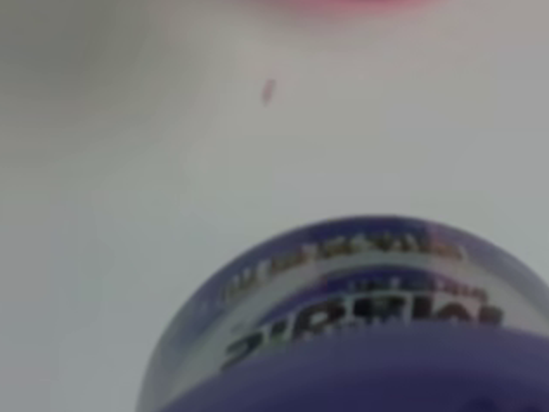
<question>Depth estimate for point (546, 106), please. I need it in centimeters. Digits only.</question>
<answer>32.4</answer>
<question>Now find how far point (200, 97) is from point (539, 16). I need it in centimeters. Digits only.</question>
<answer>10.8</answer>
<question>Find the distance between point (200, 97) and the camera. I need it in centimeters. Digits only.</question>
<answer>29.9</answer>
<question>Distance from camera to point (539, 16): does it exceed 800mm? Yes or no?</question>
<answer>no</answer>
